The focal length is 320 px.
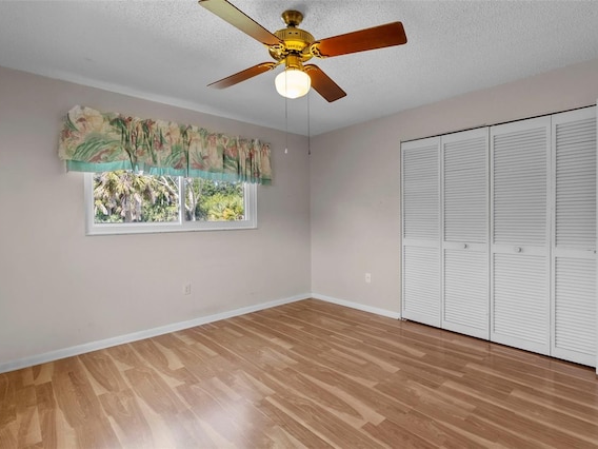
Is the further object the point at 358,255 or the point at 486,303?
the point at 358,255

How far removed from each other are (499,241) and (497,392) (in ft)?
4.45

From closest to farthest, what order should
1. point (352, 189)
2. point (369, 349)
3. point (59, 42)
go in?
point (59, 42), point (369, 349), point (352, 189)

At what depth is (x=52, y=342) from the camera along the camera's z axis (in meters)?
2.74

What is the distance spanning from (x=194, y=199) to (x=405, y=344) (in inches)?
105

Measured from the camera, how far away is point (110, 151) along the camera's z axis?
9.55ft

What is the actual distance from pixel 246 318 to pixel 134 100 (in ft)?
8.51

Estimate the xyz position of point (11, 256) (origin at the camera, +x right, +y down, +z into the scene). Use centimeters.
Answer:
(-226, 25, 257)

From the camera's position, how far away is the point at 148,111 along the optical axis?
128 inches

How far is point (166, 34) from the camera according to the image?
211cm

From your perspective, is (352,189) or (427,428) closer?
(427,428)

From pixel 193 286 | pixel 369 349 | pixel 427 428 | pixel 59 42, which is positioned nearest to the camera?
pixel 427 428

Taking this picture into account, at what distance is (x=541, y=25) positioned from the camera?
6.56ft

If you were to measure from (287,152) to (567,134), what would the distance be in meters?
3.03

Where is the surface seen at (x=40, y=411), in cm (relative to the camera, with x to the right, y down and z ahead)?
(-161, 117, 204)

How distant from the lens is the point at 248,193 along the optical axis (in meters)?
4.12

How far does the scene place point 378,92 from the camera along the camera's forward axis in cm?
308

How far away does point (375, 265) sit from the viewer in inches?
156

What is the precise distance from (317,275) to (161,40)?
11.2 ft

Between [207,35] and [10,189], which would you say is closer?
[207,35]

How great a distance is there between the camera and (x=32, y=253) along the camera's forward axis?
2648mm

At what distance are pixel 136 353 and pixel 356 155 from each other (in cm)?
323

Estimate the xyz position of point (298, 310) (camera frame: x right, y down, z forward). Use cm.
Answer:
(0, 110, 411)
